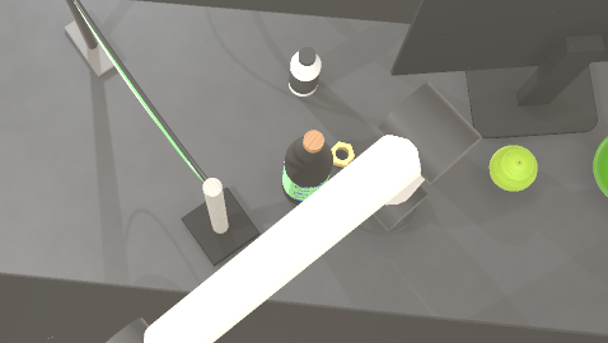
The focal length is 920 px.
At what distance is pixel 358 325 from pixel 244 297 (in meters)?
1.26

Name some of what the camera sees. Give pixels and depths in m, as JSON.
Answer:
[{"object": "monitor", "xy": [573, 36], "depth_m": 1.421}, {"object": "bottle", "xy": [304, 71], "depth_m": 1.558}]

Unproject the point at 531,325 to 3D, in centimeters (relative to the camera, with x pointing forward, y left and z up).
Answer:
(159.5, -38.1, -26.0)

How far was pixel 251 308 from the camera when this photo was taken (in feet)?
4.07

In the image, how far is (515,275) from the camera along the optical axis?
161.3cm

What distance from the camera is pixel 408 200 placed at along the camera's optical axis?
58.63 inches

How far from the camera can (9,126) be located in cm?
162.6

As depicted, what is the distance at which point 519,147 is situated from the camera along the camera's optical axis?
1601 mm

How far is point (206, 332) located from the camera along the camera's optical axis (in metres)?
1.23

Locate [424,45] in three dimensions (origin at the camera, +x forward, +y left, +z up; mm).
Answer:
(1401, -181, 191)

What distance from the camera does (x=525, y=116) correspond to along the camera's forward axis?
1670 mm

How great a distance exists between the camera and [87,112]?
5.381 ft
